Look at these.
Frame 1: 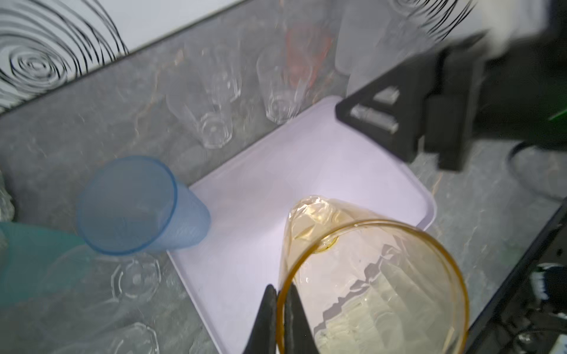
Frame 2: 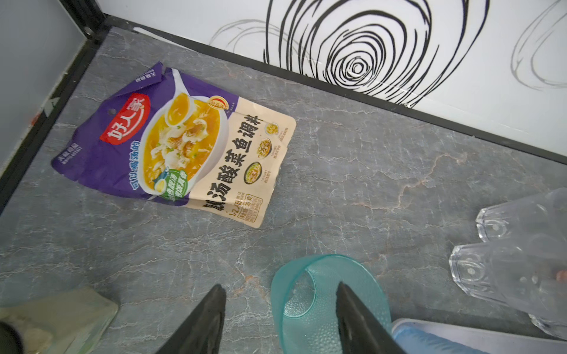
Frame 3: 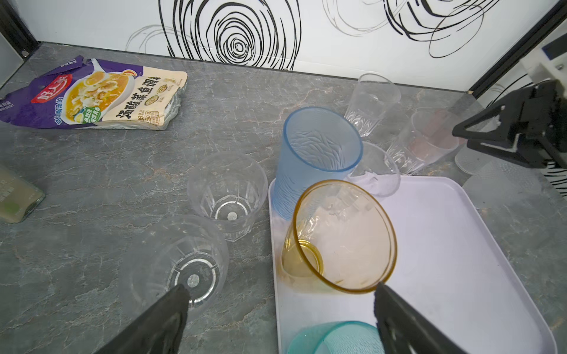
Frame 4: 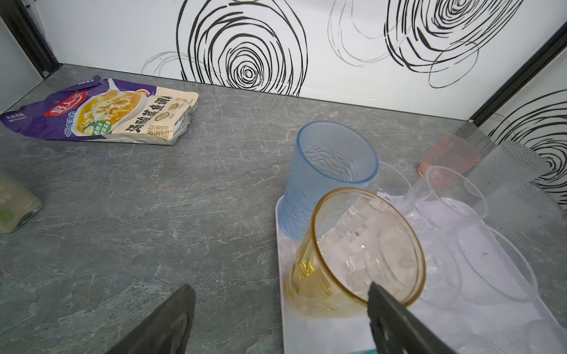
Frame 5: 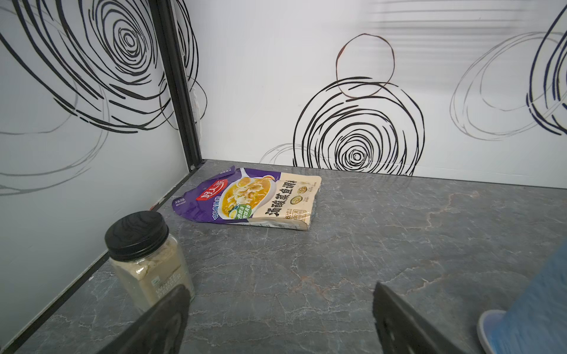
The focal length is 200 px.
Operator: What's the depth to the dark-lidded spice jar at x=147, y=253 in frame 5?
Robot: ~15.8 cm
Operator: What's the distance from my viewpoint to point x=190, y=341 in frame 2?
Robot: ~6.2 cm
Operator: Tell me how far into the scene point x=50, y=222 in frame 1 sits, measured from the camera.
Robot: ~29.9 cm
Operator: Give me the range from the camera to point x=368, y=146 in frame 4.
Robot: ~20.7 cm
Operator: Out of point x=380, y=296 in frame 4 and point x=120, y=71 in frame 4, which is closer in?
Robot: point x=380, y=296 in frame 4
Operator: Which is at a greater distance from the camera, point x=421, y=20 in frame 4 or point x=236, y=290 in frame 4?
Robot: point x=421, y=20 in frame 4
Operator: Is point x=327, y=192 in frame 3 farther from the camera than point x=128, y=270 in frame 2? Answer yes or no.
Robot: no
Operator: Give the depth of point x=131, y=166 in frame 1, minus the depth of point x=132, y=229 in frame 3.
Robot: -6.8 cm
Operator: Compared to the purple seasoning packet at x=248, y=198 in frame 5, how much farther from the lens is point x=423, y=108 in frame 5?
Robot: ~10.3 cm
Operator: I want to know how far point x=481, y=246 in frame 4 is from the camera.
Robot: ~33.8 cm
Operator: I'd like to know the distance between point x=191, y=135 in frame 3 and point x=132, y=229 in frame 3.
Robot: ~16.3 cm
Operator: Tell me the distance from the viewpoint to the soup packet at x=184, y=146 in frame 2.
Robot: ~23.8 cm
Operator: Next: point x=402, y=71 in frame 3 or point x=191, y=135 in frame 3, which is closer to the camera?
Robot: point x=191, y=135 in frame 3
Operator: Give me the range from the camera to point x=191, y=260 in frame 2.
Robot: ~22.5 cm
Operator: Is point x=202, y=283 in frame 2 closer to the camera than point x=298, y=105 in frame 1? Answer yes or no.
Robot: yes
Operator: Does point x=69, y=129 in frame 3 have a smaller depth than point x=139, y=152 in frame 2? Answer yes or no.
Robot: no
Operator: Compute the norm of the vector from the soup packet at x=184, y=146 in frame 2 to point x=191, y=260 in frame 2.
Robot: ~12.3 cm
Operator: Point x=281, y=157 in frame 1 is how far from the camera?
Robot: ~34.6 cm
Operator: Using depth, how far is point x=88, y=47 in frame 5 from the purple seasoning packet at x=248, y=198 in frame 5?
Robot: ~31.2 cm
